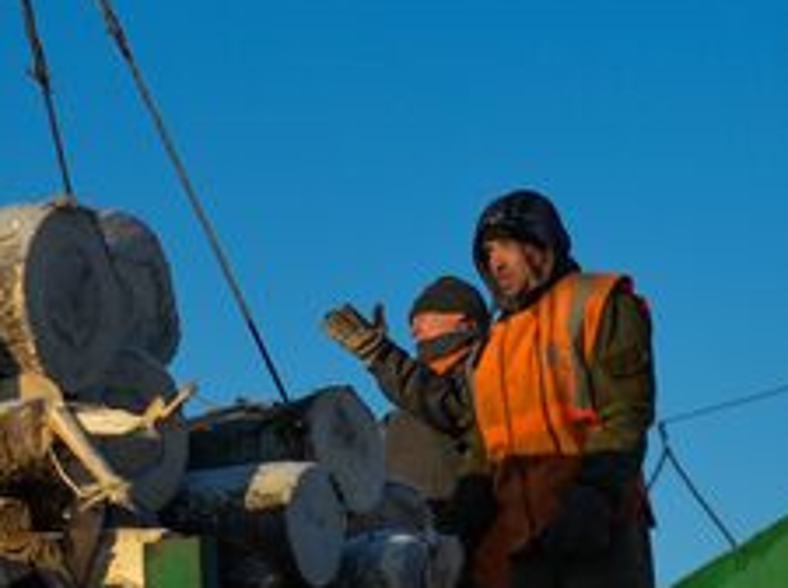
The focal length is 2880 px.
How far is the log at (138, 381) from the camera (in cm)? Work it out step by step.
Opposite edges: (149, 355), (107, 406)
Real span ≈ 16.7 cm
Apparent span = √((149 − 107)² + (406 − 355)²) = 66 px
Distance = focal length × real span ÷ apparent span = 2880 × 16.7 ÷ 66 = 728.7 cm
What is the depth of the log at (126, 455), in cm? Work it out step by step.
Opposite edges: (78, 405), (155, 514)
Real span ≈ 31.8 cm
Apparent span = √((155 − 78)² + (514 − 405)²) = 133 px
Distance = focal length × real span ÷ apparent span = 2880 × 31.8 ÷ 133 = 688.6 cm
